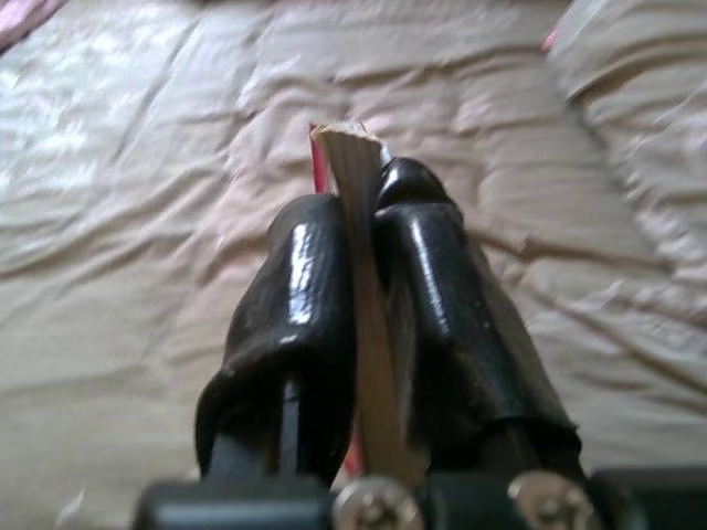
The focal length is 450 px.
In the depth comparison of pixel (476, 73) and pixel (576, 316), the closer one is pixel (576, 316).
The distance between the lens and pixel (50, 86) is 28 inches.
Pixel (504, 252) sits 15 inches from the camera.
